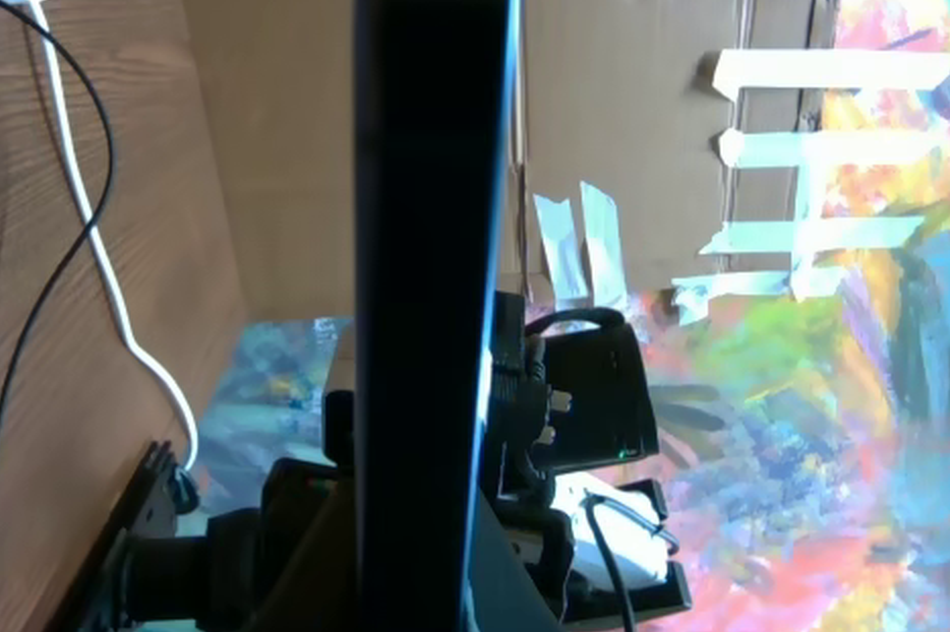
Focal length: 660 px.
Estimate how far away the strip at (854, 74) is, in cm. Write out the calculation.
Actual size ~ 33.0 cm
Opposite edges: (715, 74), (948, 74)
Size in pixels = 948 - 715 = 233 px
Depth = focal length * actual size / size in pixels = 660 * 33.0 / 233 = 93.5 cm
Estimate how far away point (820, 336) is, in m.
1.07
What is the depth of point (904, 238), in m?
1.00
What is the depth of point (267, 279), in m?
1.03
